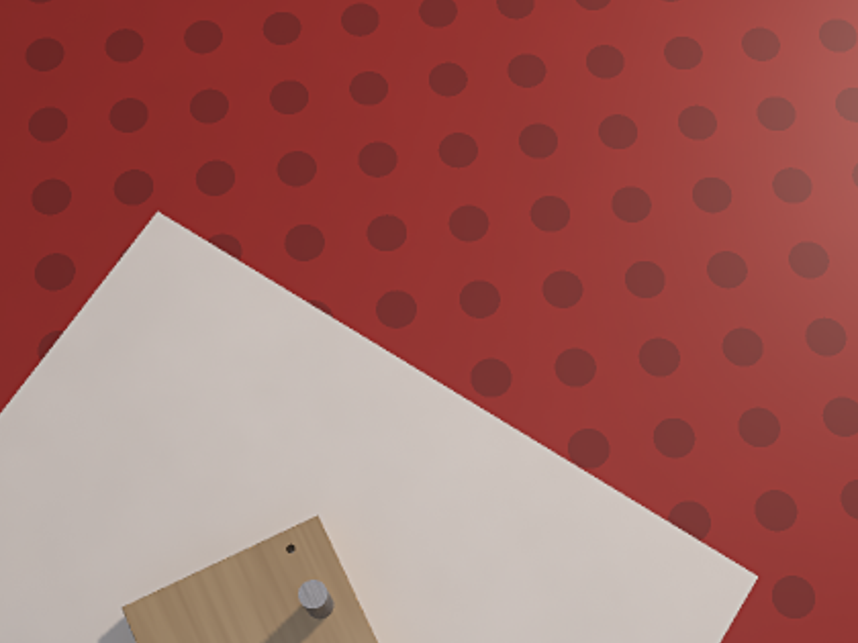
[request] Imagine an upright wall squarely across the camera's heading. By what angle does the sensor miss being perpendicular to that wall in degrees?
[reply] 22 deg
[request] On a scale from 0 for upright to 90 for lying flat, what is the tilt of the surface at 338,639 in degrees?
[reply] 90 deg
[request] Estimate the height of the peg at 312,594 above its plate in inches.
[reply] 1.2in
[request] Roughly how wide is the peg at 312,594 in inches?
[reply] 0.5in
